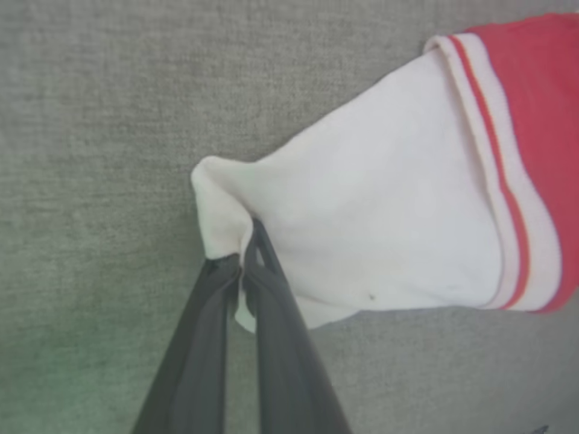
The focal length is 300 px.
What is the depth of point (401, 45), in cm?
10.1
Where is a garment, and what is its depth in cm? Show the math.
Position in the image: (449, 198)
Edge pixels: (412, 61), (429, 307)
Size in pixels = sqrt((429 - 412)**2 + (307 - 61)**2) = 247 px
Real size ~ 9.1 cm
Distance = focal length * real size / size in pixels = 300 * 9.1 / 247 = 11.1 cm
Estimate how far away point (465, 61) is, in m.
0.102
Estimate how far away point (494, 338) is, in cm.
13.8
